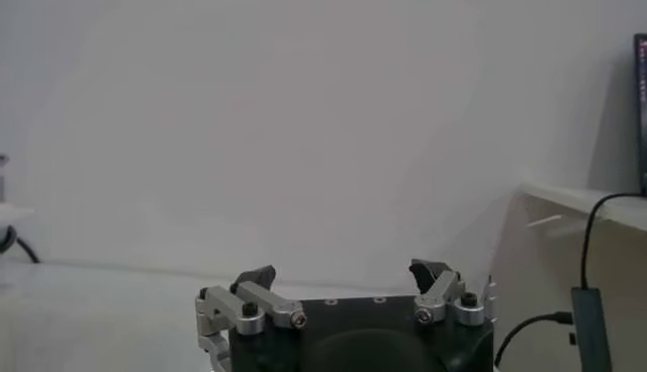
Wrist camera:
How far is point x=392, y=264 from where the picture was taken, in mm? 566 mm.
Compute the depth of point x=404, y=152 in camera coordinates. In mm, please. 532 mm.
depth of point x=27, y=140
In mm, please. 518 mm.
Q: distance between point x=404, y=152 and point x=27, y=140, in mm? 590 mm.
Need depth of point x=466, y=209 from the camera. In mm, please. 552 mm.
